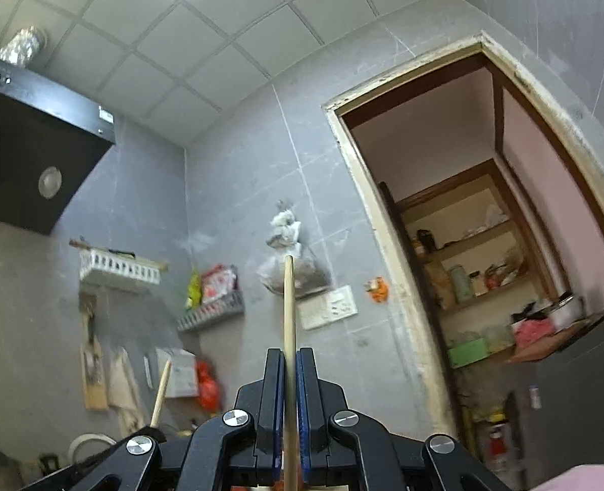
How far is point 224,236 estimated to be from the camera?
1187 millimetres

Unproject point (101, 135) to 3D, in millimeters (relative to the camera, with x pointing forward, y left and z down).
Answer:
(522, 411, -243)

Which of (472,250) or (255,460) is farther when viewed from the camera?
(472,250)

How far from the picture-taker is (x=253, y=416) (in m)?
0.07

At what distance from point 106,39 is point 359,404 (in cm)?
158.9

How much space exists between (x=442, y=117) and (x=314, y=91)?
1074 mm

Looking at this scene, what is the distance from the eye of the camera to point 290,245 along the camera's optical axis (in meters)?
0.93

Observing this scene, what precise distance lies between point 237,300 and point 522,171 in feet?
5.73

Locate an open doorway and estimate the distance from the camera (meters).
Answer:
(490, 266), 1.830 meters

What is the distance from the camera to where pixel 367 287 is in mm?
850

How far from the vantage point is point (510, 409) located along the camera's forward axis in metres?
1.23

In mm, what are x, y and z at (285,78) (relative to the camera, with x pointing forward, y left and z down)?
(1282, 65, -773)

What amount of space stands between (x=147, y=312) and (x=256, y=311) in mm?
382

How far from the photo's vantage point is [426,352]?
72.8cm

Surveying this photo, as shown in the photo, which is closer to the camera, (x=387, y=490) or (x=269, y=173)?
(x=387, y=490)

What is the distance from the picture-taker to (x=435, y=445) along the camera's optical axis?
60 mm

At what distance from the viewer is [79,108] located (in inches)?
20.20

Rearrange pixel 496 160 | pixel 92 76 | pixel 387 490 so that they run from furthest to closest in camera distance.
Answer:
pixel 496 160 → pixel 92 76 → pixel 387 490
